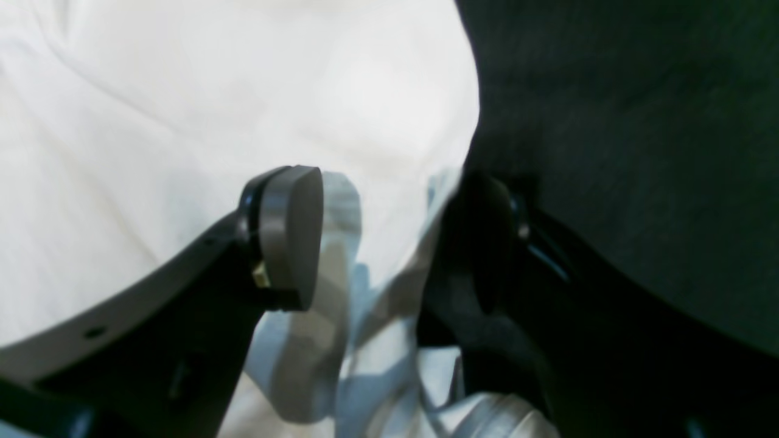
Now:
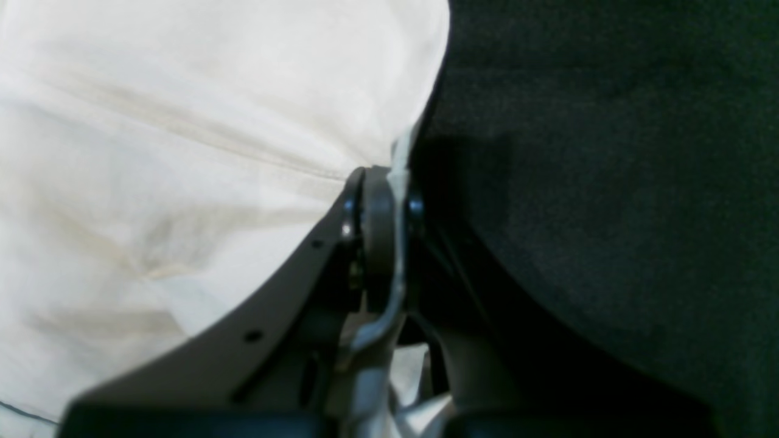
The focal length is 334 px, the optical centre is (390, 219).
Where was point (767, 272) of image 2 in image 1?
out of view
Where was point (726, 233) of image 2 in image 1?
[753, 229]
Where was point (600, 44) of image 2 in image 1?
[611, 60]
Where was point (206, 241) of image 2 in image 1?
hidden
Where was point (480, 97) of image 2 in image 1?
[504, 111]
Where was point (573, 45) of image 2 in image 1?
[585, 62]
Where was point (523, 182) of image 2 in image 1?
[547, 185]
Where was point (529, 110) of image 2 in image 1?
[549, 120]
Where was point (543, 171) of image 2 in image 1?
[565, 174]
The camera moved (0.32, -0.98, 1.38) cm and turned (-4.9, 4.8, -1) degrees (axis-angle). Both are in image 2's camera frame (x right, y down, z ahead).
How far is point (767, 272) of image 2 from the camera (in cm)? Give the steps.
Same point in image 1: out of view, so can't triangulate
Estimated depth ~ 11.6 cm
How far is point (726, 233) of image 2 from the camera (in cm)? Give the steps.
Same point in image 1: (753, 229)
Lens distortion: small
Without the rotation = (753, 229) rotated by (4.9, -4.8, 1) degrees = (697, 206)
Parallax in x = 697 - 726 = -29 px
Pixels from centre = 697 - 390 = 307 px
Depth = (focal length * move right - pixels from centre * move ahead) / parallax = (334 * 0.32 - 307 * 1.38) / (-29) = (106.88 - 423.66) / (-29) = -316.78 / (-29) = 10.9 cm
